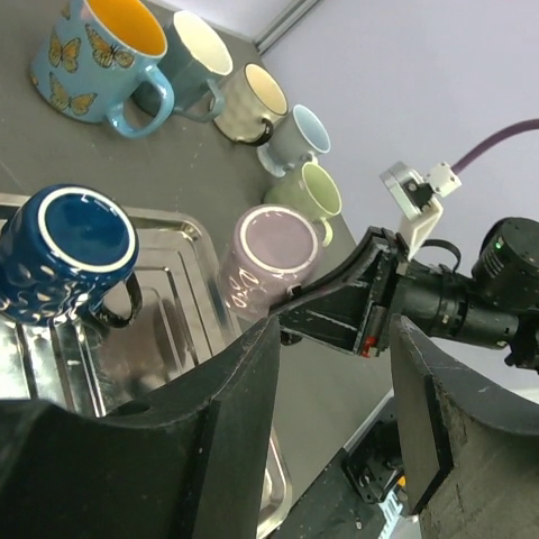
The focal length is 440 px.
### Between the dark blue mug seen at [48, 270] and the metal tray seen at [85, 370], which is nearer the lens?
When the metal tray seen at [85, 370] and the dark blue mug seen at [48, 270] are compared by distance to the camera, the closer is the dark blue mug.

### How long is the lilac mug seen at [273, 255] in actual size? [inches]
Judging from the image, the lilac mug seen at [273, 255] is about 4.3 in long.

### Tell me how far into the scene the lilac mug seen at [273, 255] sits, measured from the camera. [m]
In this image, the depth of the lilac mug seen at [273, 255] is roughly 0.383 m.

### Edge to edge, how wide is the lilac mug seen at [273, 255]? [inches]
The breadth of the lilac mug seen at [273, 255] is about 2.9 in.

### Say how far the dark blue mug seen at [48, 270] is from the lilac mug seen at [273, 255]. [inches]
The segment joining the dark blue mug seen at [48, 270] and the lilac mug seen at [273, 255] has a length of 6.6 in.

